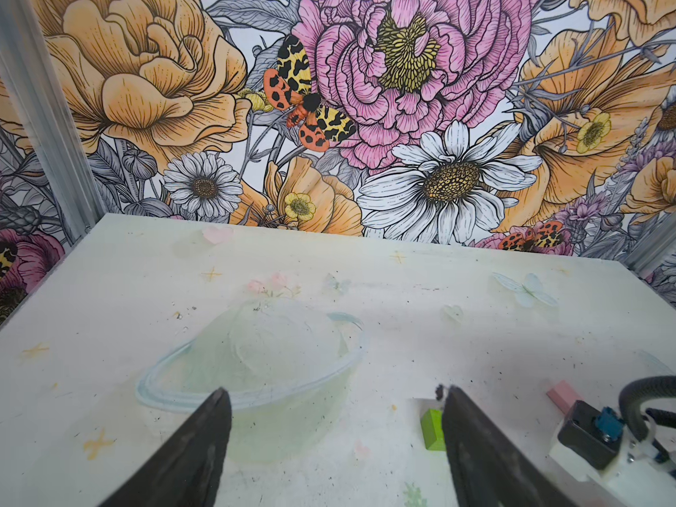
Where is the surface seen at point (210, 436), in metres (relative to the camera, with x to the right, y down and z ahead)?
(-0.036, 0.048, 0.083)

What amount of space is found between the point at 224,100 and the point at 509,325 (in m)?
0.555

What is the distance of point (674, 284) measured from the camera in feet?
2.157

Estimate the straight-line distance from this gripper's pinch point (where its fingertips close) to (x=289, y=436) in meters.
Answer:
0.246

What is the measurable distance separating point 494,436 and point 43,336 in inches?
17.83

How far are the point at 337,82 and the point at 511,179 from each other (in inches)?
14.68

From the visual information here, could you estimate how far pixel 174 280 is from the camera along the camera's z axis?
0.416 m

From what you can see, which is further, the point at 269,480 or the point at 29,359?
the point at 29,359

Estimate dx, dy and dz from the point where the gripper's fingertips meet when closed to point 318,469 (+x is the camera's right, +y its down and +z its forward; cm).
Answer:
(-1.9, 14.8, 18.7)

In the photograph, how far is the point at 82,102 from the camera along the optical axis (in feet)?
1.324

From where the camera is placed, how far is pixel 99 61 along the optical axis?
0.375m

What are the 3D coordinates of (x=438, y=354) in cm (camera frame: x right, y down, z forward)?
(14.1, 13.1, 40.3)

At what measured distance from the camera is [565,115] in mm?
475

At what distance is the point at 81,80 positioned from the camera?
38.7 centimetres

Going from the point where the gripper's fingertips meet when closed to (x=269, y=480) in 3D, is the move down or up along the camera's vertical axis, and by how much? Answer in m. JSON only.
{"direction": "down", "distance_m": 0.149}

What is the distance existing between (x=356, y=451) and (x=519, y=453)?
0.276 metres

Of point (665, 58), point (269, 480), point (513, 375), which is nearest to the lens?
point (269, 480)

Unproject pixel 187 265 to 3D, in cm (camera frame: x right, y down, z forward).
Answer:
(-23.1, 1.7, 43.9)

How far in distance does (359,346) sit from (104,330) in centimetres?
31.4

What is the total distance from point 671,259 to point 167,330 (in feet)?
3.408

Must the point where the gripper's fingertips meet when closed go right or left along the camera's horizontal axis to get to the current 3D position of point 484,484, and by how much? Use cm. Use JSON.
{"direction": "right", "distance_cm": 3.9}

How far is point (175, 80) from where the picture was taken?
1.301ft

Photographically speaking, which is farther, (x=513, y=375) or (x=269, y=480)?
(x=513, y=375)

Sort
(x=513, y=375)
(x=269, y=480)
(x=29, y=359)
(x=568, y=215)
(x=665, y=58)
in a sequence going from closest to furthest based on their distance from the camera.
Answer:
(x=269, y=480)
(x=29, y=359)
(x=513, y=375)
(x=665, y=58)
(x=568, y=215)

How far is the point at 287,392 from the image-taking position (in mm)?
330

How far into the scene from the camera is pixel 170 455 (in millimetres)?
69
